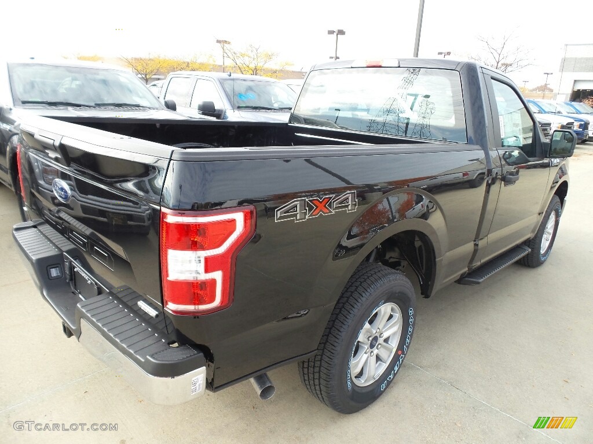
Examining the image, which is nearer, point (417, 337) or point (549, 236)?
point (417, 337)

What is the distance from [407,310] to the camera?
254cm

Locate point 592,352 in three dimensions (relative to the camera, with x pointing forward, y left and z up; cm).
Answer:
(318, -218, -96)

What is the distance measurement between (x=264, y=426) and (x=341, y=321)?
0.75 metres

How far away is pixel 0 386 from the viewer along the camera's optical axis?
2.42 meters

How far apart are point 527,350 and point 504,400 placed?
2.32ft

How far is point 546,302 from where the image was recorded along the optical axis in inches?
155

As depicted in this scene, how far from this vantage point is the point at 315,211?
68.9 inches

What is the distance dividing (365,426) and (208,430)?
83 centimetres

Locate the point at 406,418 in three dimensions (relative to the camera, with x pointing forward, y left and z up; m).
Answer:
(2.41, -0.61, -1.10)

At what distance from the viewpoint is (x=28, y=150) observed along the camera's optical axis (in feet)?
8.00

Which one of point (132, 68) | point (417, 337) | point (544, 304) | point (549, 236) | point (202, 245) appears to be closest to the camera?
point (202, 245)

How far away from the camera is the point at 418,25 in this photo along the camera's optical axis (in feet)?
41.0

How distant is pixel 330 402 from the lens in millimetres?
2205

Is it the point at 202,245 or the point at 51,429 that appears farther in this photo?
the point at 51,429

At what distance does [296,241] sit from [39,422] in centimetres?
171

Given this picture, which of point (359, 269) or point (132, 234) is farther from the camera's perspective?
point (359, 269)

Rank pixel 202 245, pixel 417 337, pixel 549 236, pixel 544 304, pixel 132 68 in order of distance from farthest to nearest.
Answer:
1. pixel 132 68
2. pixel 549 236
3. pixel 544 304
4. pixel 417 337
5. pixel 202 245

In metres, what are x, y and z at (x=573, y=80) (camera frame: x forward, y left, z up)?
(38.03, -24.36, 12.47)

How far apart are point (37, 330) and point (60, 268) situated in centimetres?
96

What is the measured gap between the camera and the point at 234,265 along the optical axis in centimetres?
154

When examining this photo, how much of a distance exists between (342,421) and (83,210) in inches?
67.8

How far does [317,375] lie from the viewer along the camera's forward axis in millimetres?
2131
